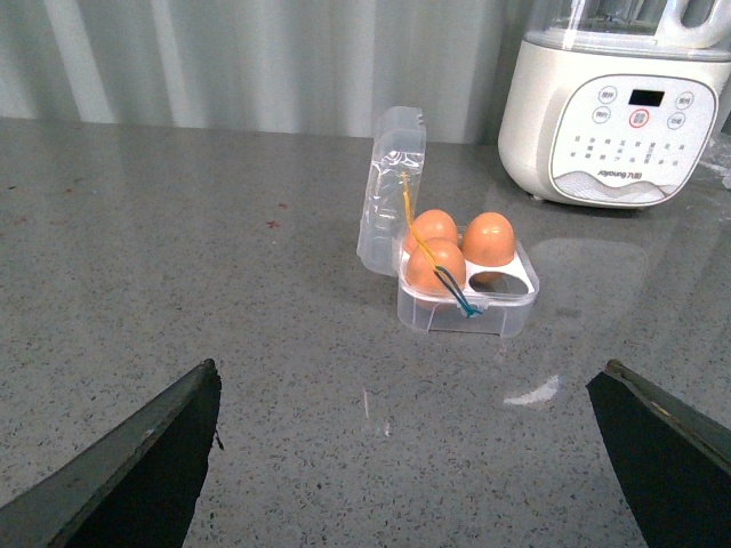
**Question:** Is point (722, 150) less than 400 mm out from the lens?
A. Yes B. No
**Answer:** B

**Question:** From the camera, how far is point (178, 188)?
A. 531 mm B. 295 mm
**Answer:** A

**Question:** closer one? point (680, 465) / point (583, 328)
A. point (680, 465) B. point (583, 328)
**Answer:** A

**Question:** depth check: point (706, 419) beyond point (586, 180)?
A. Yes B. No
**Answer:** B

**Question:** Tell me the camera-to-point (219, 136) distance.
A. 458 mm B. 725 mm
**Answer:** B

